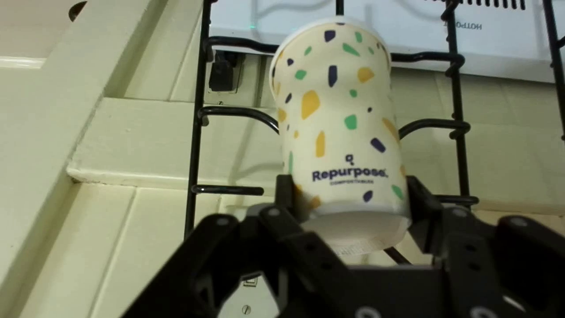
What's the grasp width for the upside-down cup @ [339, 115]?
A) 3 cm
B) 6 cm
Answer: B) 6 cm
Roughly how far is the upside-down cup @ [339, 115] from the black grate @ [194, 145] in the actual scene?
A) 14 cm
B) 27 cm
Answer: A) 14 cm
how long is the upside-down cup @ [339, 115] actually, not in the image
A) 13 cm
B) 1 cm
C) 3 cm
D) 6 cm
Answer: A) 13 cm
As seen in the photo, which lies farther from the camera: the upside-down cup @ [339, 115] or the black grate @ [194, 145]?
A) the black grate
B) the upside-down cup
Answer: A) the black grate
